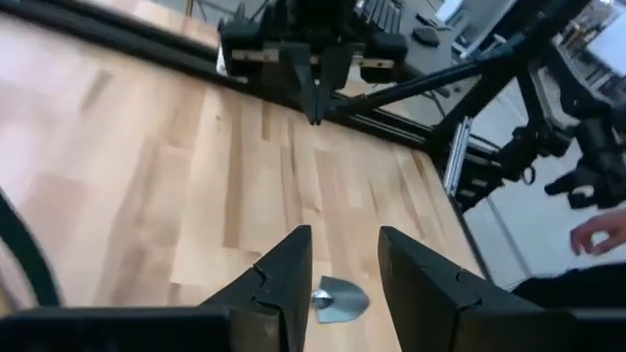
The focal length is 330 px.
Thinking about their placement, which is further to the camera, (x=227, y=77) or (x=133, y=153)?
(x=227, y=77)

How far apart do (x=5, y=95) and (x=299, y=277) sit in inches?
17.22

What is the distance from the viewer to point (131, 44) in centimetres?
47.5

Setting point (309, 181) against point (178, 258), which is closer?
point (178, 258)

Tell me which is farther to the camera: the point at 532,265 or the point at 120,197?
the point at 532,265

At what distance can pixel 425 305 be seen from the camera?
71 millimetres

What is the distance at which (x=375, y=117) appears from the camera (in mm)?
657

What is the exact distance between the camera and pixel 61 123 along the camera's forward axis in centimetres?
36.1

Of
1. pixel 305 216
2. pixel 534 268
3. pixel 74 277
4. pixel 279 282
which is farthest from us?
pixel 534 268

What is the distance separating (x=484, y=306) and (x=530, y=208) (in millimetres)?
3049

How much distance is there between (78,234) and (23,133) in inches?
5.06

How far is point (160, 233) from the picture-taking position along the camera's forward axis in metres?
0.335

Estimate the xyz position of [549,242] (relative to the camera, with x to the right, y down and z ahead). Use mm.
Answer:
(1726, 487, 2374)

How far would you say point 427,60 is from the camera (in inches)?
34.71

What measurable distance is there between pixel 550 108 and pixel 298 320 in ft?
2.741

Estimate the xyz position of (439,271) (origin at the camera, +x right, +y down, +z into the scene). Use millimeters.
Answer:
(28, 21, 72)

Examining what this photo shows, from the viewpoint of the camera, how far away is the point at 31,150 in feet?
1.076

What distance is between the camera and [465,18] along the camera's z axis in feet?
10.991

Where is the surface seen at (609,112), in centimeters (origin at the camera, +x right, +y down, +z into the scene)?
(55.6, -11.9, 61.3)

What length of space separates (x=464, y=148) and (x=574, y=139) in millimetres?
252

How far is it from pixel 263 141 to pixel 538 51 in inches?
18.51

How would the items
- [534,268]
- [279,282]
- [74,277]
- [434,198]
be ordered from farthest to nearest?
[534,268], [434,198], [74,277], [279,282]

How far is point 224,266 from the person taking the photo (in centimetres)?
34.4
